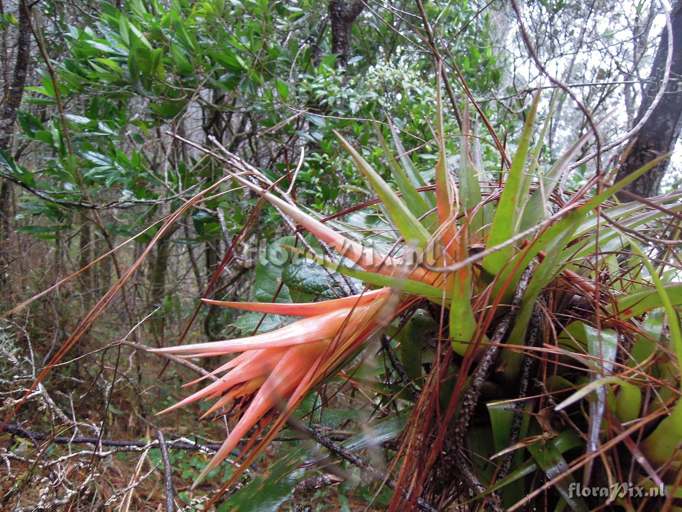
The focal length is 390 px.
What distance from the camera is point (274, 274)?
29.3 inches

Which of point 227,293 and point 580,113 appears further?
point 580,113

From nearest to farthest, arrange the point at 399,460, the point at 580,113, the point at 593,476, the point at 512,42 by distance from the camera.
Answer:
the point at 593,476 < the point at 399,460 < the point at 512,42 < the point at 580,113

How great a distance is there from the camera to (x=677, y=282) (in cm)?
36

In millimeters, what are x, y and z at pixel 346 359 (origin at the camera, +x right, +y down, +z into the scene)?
(6, 100, 381)

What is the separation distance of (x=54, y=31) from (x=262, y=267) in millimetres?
2328

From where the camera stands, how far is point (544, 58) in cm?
259

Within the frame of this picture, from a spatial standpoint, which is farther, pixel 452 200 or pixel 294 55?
pixel 294 55

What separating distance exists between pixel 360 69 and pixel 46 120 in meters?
1.71

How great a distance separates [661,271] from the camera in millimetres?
417

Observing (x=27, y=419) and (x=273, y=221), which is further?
(x=27, y=419)

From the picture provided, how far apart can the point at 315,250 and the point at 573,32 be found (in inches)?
107

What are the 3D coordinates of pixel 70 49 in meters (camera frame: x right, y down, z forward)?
(-0.98, -0.75, 1.42)

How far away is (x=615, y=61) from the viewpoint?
5.53ft

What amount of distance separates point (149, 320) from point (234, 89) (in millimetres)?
1378

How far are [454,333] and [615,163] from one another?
329 millimetres

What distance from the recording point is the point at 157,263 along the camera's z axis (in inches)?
89.5

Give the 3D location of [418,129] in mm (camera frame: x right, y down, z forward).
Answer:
(255, -412, 1285)

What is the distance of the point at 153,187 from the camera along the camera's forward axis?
1647 mm

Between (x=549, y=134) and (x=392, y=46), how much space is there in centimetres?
93

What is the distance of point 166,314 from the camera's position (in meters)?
1.98

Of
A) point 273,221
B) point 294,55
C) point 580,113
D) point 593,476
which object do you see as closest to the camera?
point 593,476

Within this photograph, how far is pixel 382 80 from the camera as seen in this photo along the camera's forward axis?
1463mm
